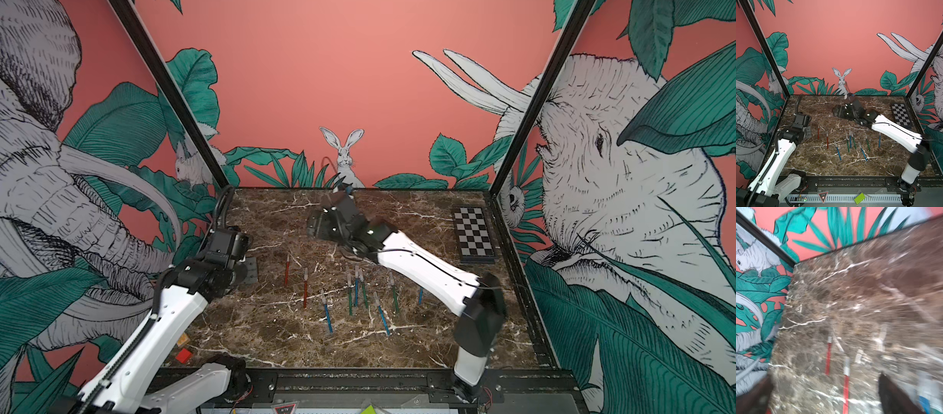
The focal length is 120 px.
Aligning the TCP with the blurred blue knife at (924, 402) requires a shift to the right.
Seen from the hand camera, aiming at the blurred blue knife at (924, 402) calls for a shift down.
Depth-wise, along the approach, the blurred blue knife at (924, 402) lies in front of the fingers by 8 centimeters.
